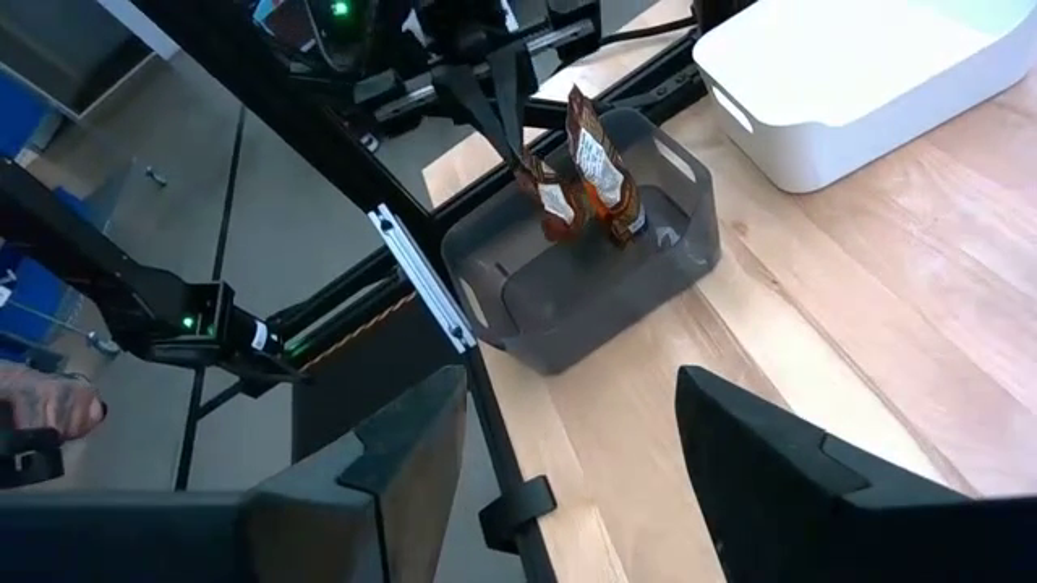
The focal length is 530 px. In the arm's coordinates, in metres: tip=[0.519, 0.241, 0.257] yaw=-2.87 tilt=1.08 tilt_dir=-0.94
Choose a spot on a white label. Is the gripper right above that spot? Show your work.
White label: pixel (600, 170)
Spot straight below the gripper: (795, 554)
Gap right in the image ≈ -0.051 m
Gap up in the image ≈ 0.254 m
Image right, in the arm's axes = (cos(yaw), sin(yaw)) = (cos(-2.87), sin(-2.87)) = (-0.963, -0.268)
Image up, in the arm's axes = (-sin(yaw), cos(yaw)) = (0.268, -0.963)
Move = gap right × image right + gap up × image up = -0.051 × (-0.963, -0.268) + 0.254 × (0.268, -0.963) = (0.117, -0.231) m
Target = tip + move = (0.519, 0.241) + (0.117, -0.231) = (0.636, 0.010) m
Length of the move = √(0.117² + (-0.231)²) = 0.259 m
Lined up (within 0.02 m)? 0.259 ≥ 0.02, so no
